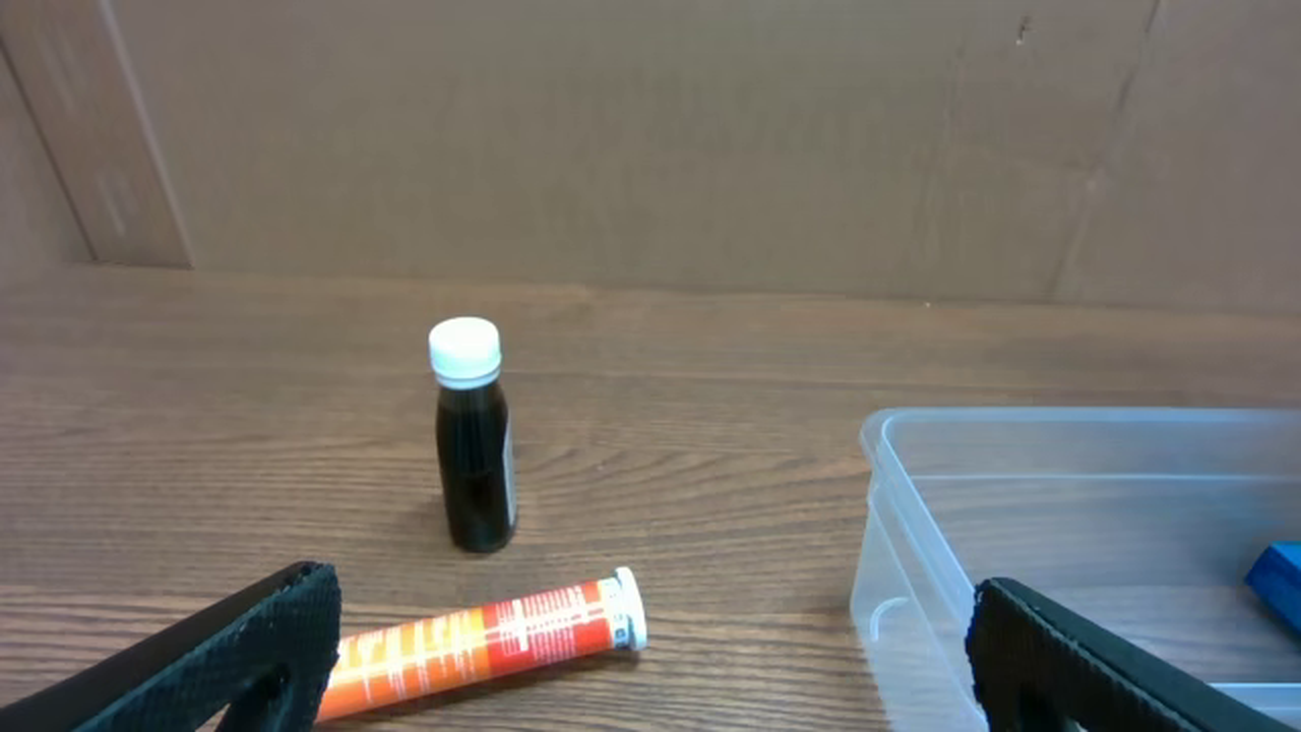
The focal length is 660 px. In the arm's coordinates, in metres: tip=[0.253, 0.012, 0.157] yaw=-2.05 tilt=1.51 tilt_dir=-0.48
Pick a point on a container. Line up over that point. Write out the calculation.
Container: pixel (1123, 507)
Spot straight below the gripper: below the picture
Gap right in the picture ≈ 0.215 m
Gap up in the picture ≈ 0.159 m
Picture right, in the arm's axes = (cos(yaw), sin(yaw)) = (cos(-2.05), sin(-2.05)) = (-0.461, -0.887)
Picture up, in the arm's axes = (-sin(yaw), cos(yaw)) = (0.887, -0.461)
Move = gap right × picture right + gap up × picture up = 0.215 × (-0.461, -0.887) + 0.159 × (0.887, -0.461) = (0.042, -0.264) m
Goal = tip + move = (0.253, 0.012) + (0.042, -0.264) = (0.295, -0.252) m
Length of the move = √(0.042² + (-0.264)²) = 0.267 m
Lined up before the move (within 0.02 m)? 0.267 ≥ 0.02, so no
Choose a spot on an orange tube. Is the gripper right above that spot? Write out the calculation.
Orange tube: pixel (436, 653)
Spot straight below the gripper: below the picture
Gap right in the picture ≈ -0.075 m
Gap up in the picture ≈ 0.096 m
Picture right, in the arm's axes = (cos(yaw), sin(yaw)) = (cos(-2.05), sin(-2.05)) = (-0.461, -0.887)
Picture up, in the arm's axes = (-sin(yaw), cos(yaw)) = (0.887, -0.461)
Move = gap right × picture right + gap up × picture up = -0.075 × (-0.461, -0.887) + 0.096 × (0.887, -0.461) = (0.120, 0.022) m
Goal = tip + move = (0.253, 0.012) + (0.120, 0.022) = (0.373, 0.034) m
Length of the move = √(0.120² + 0.022²) = 0.122 m
Lined up (within 0.02 m)? 0.122 ≥ 0.02, so no
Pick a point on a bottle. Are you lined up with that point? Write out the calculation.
Bottle: pixel (476, 466)
Spot straight below the gripper: below the picture
Gap right in the picture ≈ -0.075 m
Gap up in the picture ≈ 0.172 m
Picture right, in the arm's axes = (cos(yaw), sin(yaw)) = (cos(-2.05), sin(-2.05)) = (-0.461, -0.887)
Picture up, in the arm's axes = (-sin(yaw), cos(yaw)) = (0.887, -0.461)
Move = gap right × picture right + gap up × picture up = -0.075 × (-0.461, -0.887) + 0.172 × (0.887, -0.461) = (0.187, -0.013) m
Goal = tip + move = (0.253, 0.012) + (0.187, -0.013) = (0.440, -0.001) m
Length of the move = √(0.187² + (-0.013)²) = 0.187 m
Lined up (within 0.02 m)? 0.187 ≥ 0.02, so no
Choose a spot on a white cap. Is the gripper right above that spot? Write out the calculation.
White cap: pixel (462, 336)
Spot straight below the gripper: below the picture
Gap right in the picture ≈ -0.080 m
Gap up in the picture ≈ 0.188 m
Picture right, in the arm's axes = (cos(yaw), sin(yaw)) = (cos(-2.05), sin(-2.05)) = (-0.461, -0.887)
Picture up, in the arm's axes = (-sin(yaw), cos(yaw)) = (0.887, -0.461)
Move = gap right × picture right + gap up × picture up = -0.080 × (-0.461, -0.887) + 0.188 × (0.887, -0.461) = (0.204, -0.016) m
Goal = tip + move = (0.253, 0.012) + (0.204, -0.016) = (0.457, -0.004) m
Length of the move = √(0.204² + (-0.016)²) = 0.205 m
Lined up (within 0.02 m)? 0.205 ≥ 0.02, so no
